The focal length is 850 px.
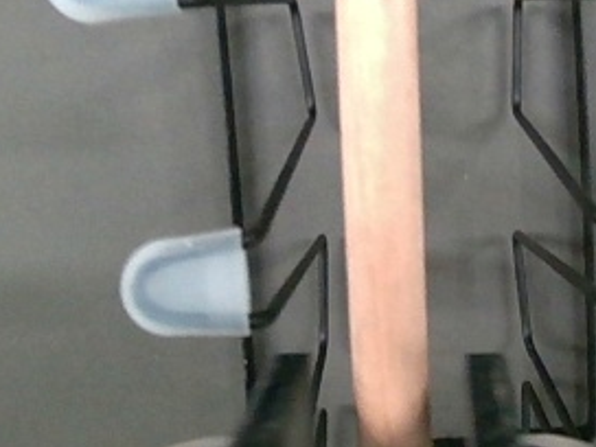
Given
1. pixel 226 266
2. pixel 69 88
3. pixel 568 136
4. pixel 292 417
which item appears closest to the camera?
pixel 292 417

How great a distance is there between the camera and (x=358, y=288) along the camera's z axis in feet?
0.493

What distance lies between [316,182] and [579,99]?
0.105 meters

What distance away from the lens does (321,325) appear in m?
0.338

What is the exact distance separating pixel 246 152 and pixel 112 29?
0.221 ft

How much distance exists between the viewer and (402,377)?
0.151m

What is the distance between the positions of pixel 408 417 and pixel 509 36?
19.3 cm

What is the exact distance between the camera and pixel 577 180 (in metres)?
0.314

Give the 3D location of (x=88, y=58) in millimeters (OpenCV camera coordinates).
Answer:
(-77, -63, 329)

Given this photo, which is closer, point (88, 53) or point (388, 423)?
point (388, 423)

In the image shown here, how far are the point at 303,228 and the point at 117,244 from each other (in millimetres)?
71

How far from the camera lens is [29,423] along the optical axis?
1.194 feet

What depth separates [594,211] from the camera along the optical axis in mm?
288

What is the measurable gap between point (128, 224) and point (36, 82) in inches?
2.49

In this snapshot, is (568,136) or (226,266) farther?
(568,136)

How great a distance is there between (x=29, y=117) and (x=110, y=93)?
3.2cm

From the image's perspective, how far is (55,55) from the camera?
0.330 meters

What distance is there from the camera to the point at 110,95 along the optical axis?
13.03 inches

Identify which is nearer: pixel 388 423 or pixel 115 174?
pixel 388 423

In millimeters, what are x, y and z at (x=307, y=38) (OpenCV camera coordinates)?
(4, -69, 316)

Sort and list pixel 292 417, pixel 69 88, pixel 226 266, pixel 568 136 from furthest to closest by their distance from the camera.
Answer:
pixel 69 88
pixel 568 136
pixel 226 266
pixel 292 417

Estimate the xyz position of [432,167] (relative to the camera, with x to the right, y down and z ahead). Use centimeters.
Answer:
(5.1, -2.1, 32.1)

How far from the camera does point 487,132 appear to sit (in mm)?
315
